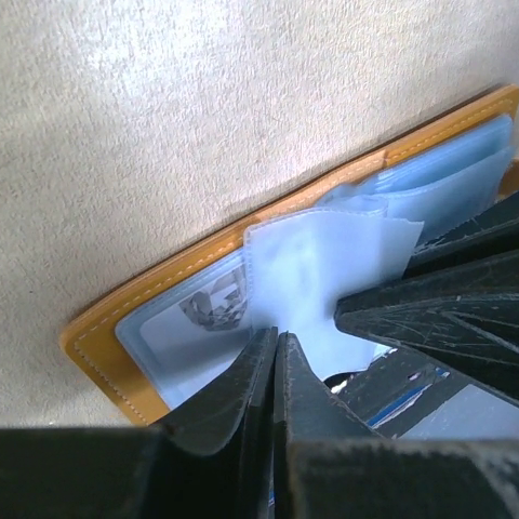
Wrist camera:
For an arm entering from the left edge of the camera's view, which of the tan wallet seen at <108, 349> or the grey printed card seen at <210, 308> is first in line? Answer: the tan wallet
To guard the tan wallet seen at <108, 349> against a sideways collision with the grey printed card seen at <210, 308>, on which side of the tan wallet seen at <108, 349> should a bumper go, left or right? Answer: right
